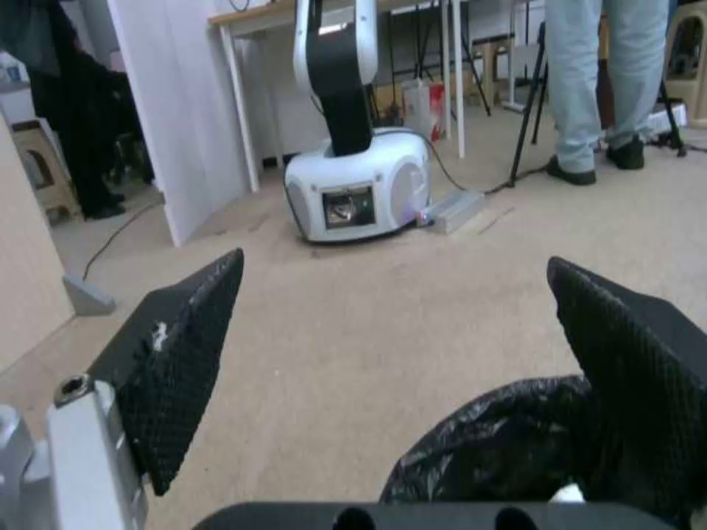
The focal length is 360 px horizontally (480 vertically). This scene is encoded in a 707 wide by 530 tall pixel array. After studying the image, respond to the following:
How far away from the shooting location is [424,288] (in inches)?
37.20

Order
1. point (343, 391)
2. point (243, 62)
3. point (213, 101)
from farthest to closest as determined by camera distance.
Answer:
point (243, 62) → point (213, 101) → point (343, 391)

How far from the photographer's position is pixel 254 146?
2434mm

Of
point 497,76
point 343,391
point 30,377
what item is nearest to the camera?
point 343,391

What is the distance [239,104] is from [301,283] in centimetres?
111.2

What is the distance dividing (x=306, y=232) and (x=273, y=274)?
0.17m

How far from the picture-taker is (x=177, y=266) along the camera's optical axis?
1.36 metres

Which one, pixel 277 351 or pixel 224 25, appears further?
pixel 224 25

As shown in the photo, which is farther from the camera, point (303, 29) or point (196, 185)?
point (196, 185)

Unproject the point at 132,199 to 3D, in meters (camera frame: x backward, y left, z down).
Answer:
(-2.429, 1.485, -0.347)

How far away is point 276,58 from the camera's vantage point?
88.81 inches

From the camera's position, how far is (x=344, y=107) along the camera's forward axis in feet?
3.75

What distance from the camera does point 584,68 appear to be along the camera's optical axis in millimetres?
1197

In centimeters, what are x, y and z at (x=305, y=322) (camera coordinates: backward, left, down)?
(-92.1, 11.9, 10.5)

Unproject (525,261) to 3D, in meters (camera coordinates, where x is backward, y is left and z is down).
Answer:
(-0.966, -0.466, -0.011)

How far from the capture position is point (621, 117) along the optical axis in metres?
1.33

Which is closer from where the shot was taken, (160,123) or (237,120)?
(160,123)

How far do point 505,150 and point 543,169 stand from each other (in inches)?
14.59

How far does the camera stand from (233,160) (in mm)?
1976

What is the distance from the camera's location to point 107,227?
1960 millimetres

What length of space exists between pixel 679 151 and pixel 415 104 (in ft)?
4.20

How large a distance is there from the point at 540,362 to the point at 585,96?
0.91 meters

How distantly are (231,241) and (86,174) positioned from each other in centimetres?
125.8
